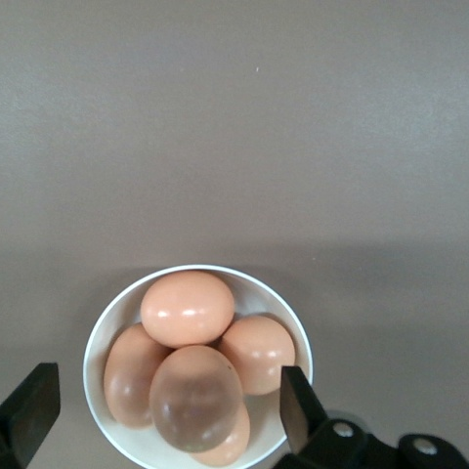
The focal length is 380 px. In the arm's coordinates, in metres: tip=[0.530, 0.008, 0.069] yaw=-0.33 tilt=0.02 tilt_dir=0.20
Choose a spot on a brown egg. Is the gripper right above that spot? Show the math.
Brown egg: pixel (188, 307)
Going straight down, the gripper lands at: (174, 359)
Error right in the image: about 0.006 m
Error up in the image: about 0.021 m
Image right, in the arm's axes = (cos(yaw), sin(yaw)) = (cos(-0.33), sin(-0.33)) = (0.946, -0.324)
Image up, in the arm's axes = (-sin(yaw), cos(yaw)) = (0.324, 0.946)
Move = error right * image right + error up * image up = 0.006 * (0.946, -0.324) + 0.021 * (0.324, 0.946) = (0.012, 0.018) m
New position = tip + move = (0.530, 0.008) + (0.012, 0.018) = (0.542, 0.026) m
Distance to move = sqrt(0.012^2 + 0.018^2) = 0.022 m
Lined up (within 0.02 m)? 0.022 >= 0.02, so no
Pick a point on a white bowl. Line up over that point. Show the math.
White bowl: pixel (144, 447)
Going straight down, the gripper lands at: (174, 359)
Error right in the image: about -0.018 m
Error up in the image: about -0.061 m
Image right, in the arm's axes = (cos(yaw), sin(yaw)) = (cos(-0.33), sin(-0.33)) = (0.946, -0.324)
Image up, in the arm's axes = (-sin(yaw), cos(yaw)) = (0.324, 0.946)
Move = error right * image right + error up * image up = -0.018 * (0.946, -0.324) + (-0.061) * (0.324, 0.946) = (-0.037, -0.052) m
New position = tip + move = (0.530, 0.008) + (-0.037, -0.052) = (0.493, -0.044) m
Distance to move = sqrt((-0.037)^2 + (-0.052)^2) = 0.064 m
Lined up already (within 0.02 m)? 0.064 >= 0.02, so no
